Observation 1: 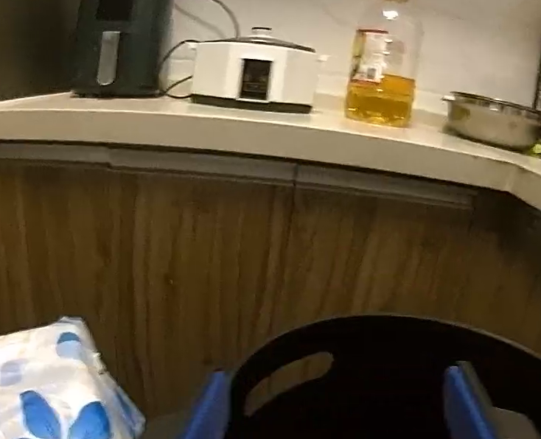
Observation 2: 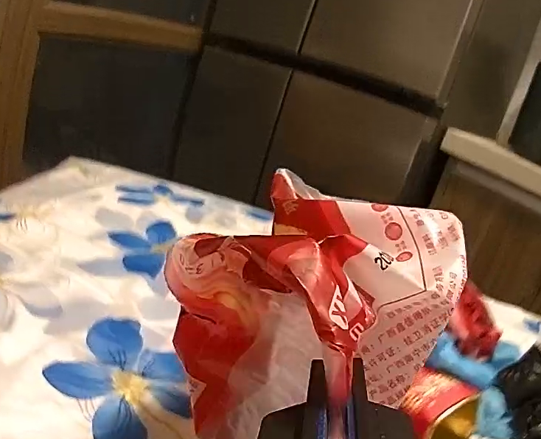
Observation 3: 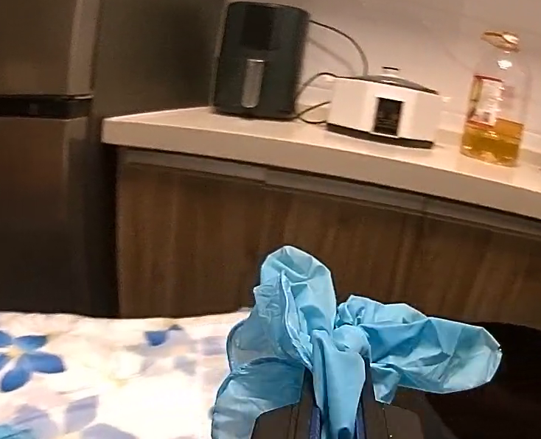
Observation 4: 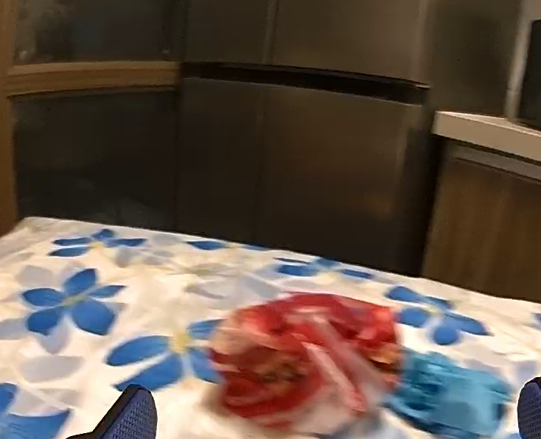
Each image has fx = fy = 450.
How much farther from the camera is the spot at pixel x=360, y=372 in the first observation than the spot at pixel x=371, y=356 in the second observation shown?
7.1 inches.
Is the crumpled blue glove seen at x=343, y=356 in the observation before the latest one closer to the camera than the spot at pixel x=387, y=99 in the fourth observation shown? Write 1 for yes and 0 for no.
1
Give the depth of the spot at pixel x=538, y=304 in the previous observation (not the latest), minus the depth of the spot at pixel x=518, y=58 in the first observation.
-14.0 inches.
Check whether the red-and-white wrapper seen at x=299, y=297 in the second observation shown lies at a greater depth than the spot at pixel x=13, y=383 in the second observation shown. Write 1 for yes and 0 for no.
0
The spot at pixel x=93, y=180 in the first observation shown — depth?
26.9 inches.
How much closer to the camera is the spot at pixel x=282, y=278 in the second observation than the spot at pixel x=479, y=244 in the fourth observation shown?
29.2 inches.
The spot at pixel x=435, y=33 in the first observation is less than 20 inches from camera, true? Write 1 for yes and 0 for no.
0
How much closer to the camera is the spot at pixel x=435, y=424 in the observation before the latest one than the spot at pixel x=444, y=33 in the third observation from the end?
21.8 inches.
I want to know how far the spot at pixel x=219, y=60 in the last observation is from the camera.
42.9 inches.
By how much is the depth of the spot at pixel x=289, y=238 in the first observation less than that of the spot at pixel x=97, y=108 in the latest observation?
17.0 inches.
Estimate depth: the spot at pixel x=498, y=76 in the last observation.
43.2 inches.
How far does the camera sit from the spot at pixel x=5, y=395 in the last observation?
8.8 inches.
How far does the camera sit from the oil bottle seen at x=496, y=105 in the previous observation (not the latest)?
38.0 inches.
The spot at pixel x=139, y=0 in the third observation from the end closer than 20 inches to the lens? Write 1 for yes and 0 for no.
0
